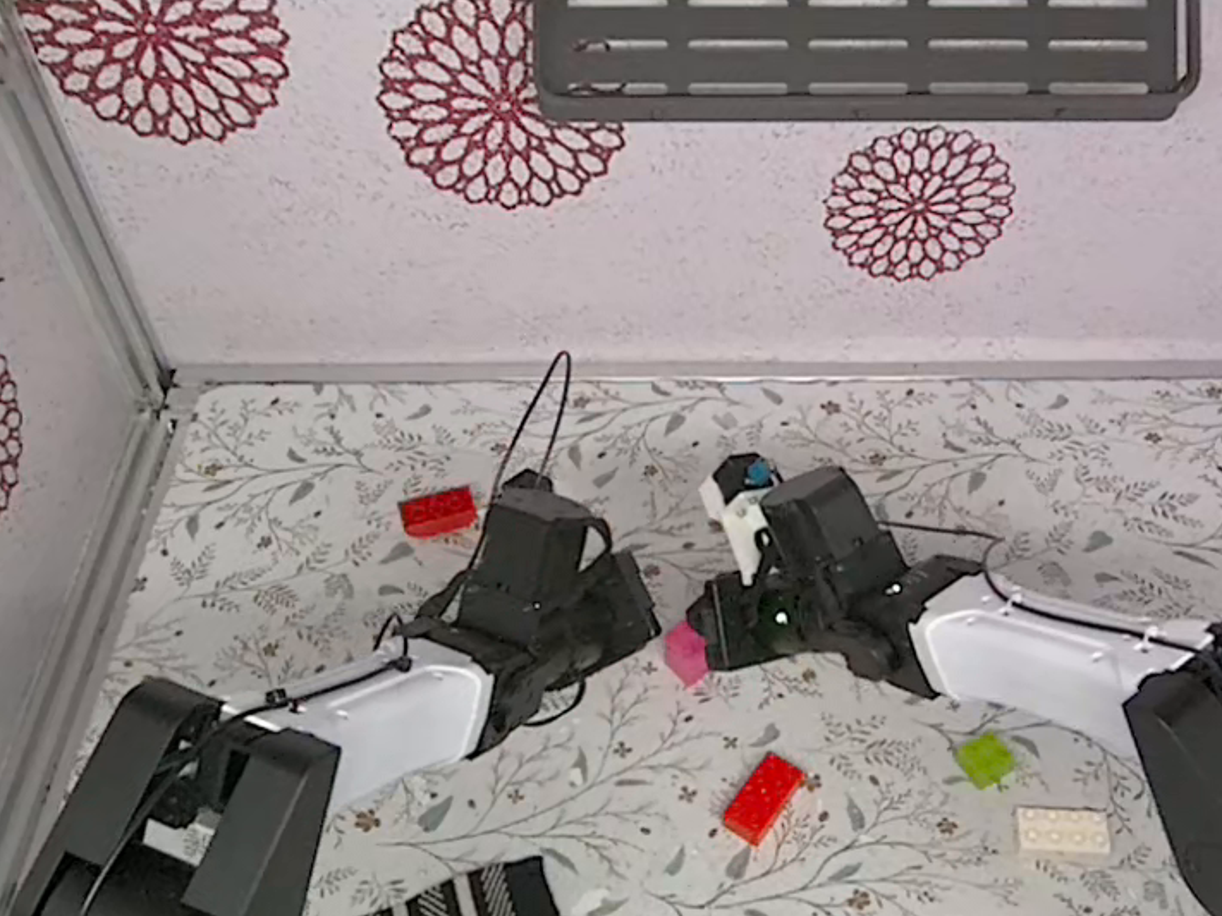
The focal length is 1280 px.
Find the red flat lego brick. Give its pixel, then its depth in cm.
(774, 786), 94.6 cm
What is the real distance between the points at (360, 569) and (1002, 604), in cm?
60.6
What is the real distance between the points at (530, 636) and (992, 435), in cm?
58.8
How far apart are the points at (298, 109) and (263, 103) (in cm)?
2.8
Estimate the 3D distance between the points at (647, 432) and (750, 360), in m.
0.149
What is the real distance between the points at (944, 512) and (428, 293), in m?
0.522
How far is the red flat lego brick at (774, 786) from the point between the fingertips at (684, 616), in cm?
14.4
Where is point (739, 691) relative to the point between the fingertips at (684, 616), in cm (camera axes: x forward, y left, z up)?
3.5, -4.3, -6.4
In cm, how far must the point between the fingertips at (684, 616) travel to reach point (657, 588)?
10.2
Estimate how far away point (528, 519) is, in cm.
75.4
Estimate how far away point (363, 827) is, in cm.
94.5
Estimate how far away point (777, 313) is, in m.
1.238
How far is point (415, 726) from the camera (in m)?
0.636
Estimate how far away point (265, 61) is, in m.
1.029
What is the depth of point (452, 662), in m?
0.685
